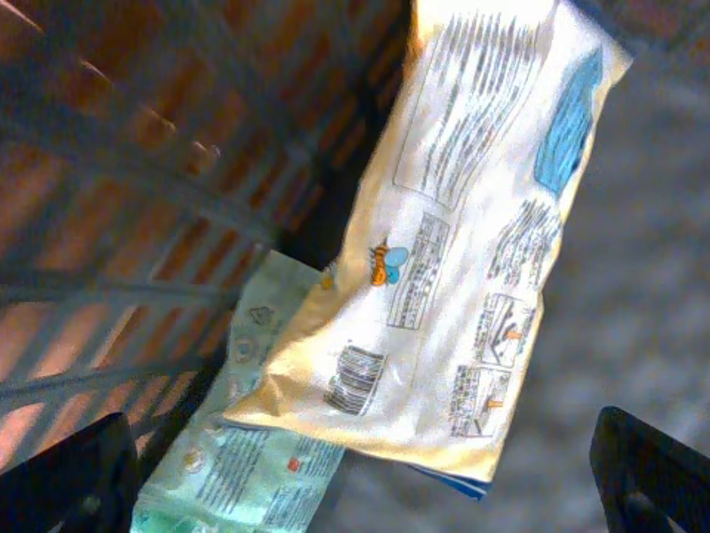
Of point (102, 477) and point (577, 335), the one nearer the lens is point (102, 477).
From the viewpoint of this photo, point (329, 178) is 22.8 cm away.
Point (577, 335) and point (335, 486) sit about 14.3 cm from each other.
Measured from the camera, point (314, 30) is 15.0 cm away.
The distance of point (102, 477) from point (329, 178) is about 16.7 cm.
